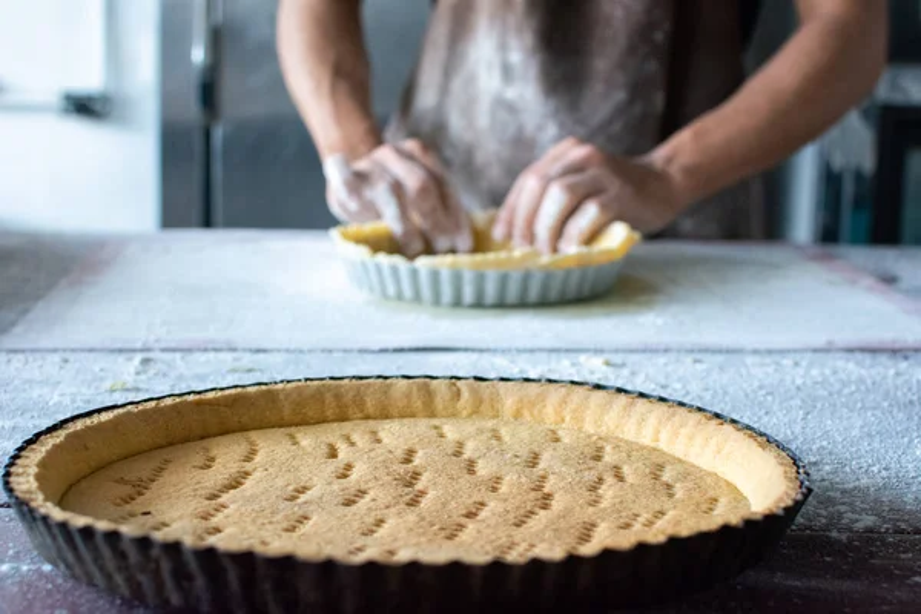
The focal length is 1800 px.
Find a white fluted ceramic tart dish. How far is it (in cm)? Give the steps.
Position in the image: (481, 267)
Edge pixels: (343, 261), (619, 270)
Size in the image = √((619 − 343)² + (270 − 261)²) = 276 px
Physical size ≈ 21.1 cm
Depth = focal length × physical size / size in the image = 1800 × 21.1 / 276 = 137.6 cm
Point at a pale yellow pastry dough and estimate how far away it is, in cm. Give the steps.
Position in the image: (487, 249)
Edge pixels: (333, 240), (628, 249)
Size in the image = √((628 − 333)² + (249 − 240)²) = 295 px
Physical size ≈ 23.5 cm
Depth = focal length × physical size / size in the image = 1800 × 23.5 / 295 = 143.4 cm
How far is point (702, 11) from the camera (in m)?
1.78
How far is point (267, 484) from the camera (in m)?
0.92
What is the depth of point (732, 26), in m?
1.80
